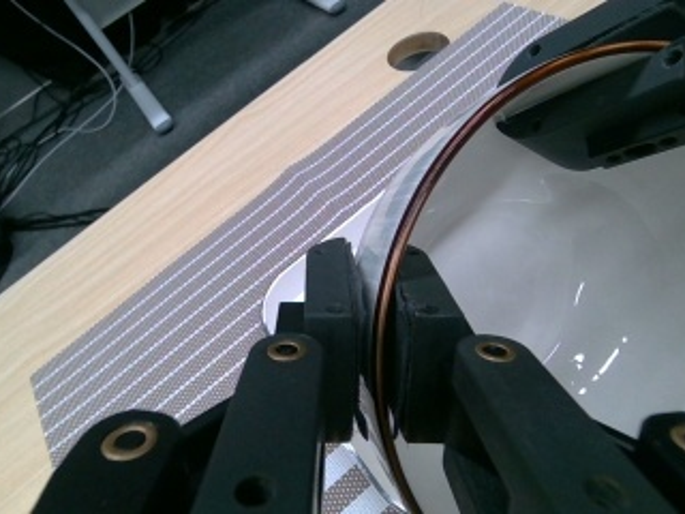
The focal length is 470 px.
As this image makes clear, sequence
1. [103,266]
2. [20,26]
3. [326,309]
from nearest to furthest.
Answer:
[326,309] → [103,266] → [20,26]

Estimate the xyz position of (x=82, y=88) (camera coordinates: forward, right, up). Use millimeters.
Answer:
(1847, -1064, 688)

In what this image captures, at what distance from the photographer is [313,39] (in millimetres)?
1633

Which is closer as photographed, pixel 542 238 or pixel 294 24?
pixel 542 238

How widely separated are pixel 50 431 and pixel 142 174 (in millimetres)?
1346

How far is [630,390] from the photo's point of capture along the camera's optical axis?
0.423ft

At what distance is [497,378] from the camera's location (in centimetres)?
6.2

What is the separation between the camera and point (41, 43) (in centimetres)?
163.6

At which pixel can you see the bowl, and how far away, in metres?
[555,279], 0.143 metres

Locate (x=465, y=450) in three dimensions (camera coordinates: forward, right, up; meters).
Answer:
(0.067, 0.018, -0.028)

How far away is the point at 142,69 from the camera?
73.74 inches

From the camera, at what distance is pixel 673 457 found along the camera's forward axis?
0.172ft

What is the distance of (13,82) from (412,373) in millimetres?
2254

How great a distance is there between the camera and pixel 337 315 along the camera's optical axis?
0.245 ft

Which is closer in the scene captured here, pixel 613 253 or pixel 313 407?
pixel 313 407

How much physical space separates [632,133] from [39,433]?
12.97 inches

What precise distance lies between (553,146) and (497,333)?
0.063 m

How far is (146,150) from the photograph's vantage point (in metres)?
1.543
